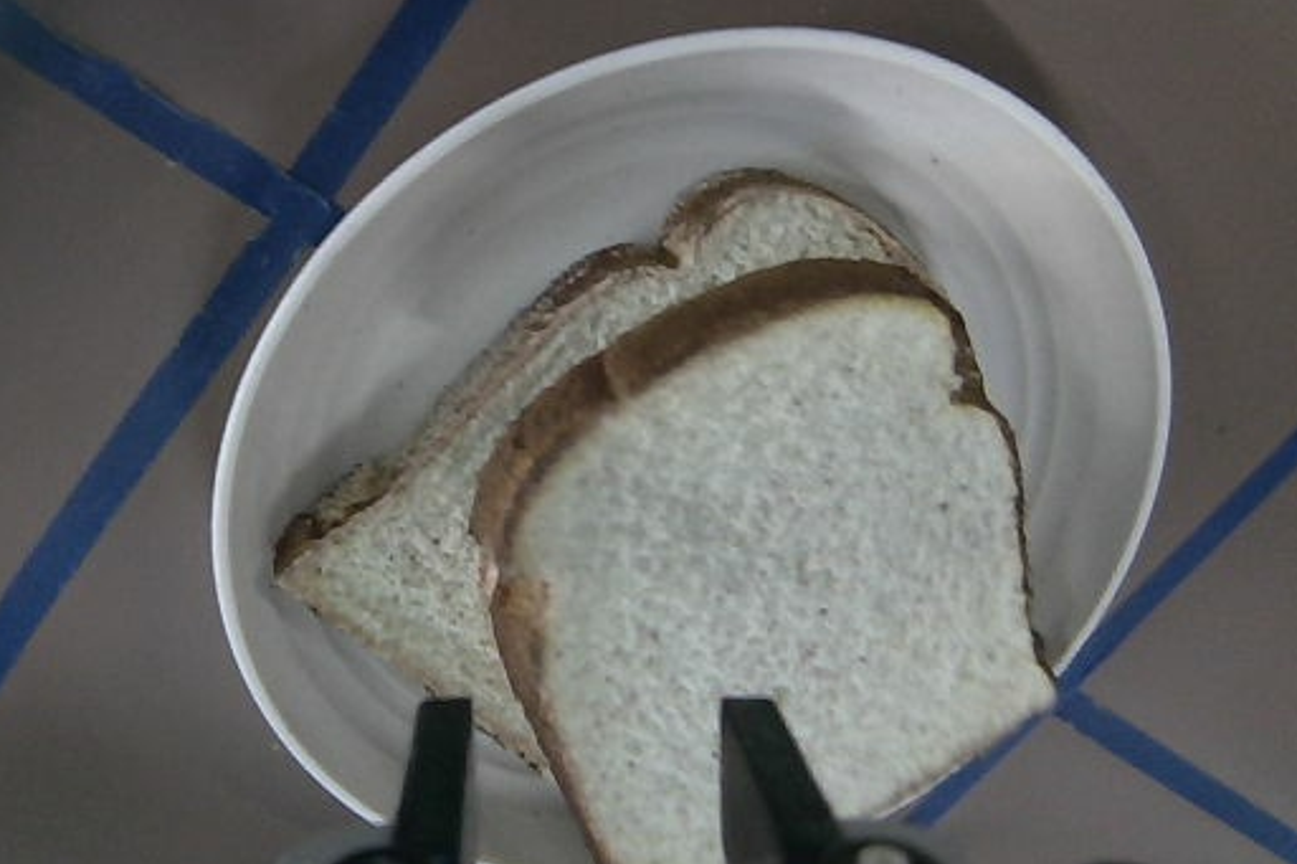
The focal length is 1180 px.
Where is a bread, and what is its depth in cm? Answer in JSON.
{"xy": [766, 497], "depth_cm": 21.4}
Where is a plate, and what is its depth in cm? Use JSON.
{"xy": [573, 165], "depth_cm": 21.7}
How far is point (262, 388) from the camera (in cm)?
21.1
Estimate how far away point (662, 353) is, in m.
0.204
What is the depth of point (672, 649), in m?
0.218
